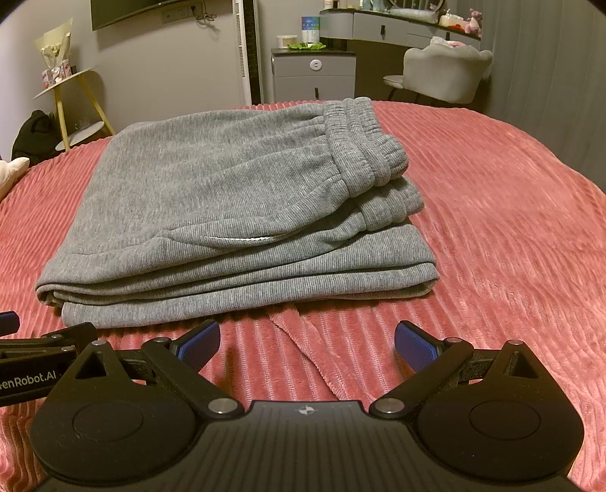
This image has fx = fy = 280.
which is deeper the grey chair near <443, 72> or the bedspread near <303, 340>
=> grey chair
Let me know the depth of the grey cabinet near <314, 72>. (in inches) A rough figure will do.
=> 45
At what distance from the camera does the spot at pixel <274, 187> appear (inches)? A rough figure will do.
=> 8
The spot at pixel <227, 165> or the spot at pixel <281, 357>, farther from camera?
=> spot at pixel <227, 165>
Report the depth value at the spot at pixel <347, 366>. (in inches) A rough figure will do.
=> 6
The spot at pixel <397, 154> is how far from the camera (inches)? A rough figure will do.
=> 7
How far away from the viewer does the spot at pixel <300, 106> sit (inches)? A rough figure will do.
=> 10
